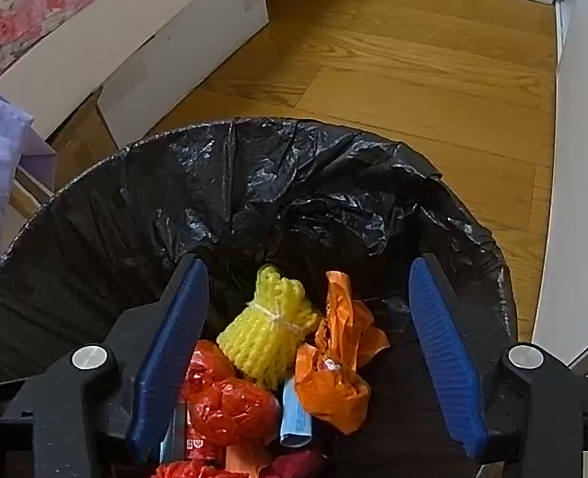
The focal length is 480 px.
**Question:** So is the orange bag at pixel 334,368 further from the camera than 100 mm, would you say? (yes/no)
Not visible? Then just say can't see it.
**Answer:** yes

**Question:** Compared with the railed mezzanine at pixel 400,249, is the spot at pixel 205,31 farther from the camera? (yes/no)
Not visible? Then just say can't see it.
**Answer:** can't see it

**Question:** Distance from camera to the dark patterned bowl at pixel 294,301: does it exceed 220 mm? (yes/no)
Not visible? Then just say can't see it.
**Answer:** can't see it

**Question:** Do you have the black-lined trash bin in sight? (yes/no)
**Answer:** yes

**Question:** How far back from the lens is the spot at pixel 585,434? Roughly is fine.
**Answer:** roughly 66 mm

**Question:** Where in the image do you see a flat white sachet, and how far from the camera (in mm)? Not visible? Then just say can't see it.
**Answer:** can't see it

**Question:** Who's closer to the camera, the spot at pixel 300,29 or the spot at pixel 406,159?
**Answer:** the spot at pixel 406,159

